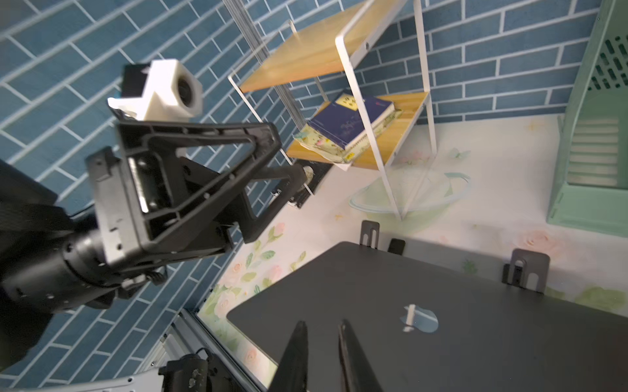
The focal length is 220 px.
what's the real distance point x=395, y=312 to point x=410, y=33 57.1 cm
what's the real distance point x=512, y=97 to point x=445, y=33 20.3 cm
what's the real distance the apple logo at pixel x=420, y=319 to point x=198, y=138 22.1 cm
